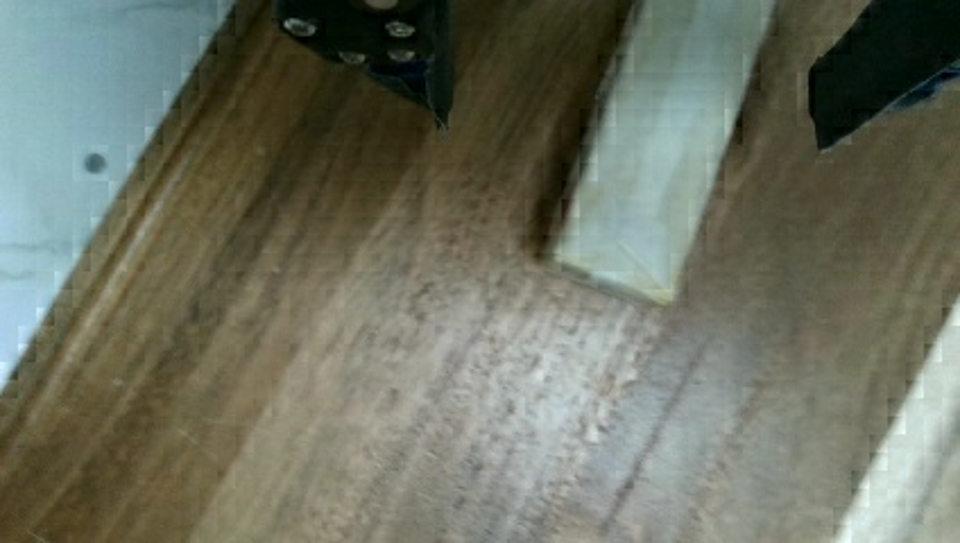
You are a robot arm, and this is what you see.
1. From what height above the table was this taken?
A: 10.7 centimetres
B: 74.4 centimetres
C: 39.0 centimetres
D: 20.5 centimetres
D
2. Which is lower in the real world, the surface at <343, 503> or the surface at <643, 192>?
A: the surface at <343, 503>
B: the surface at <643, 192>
A
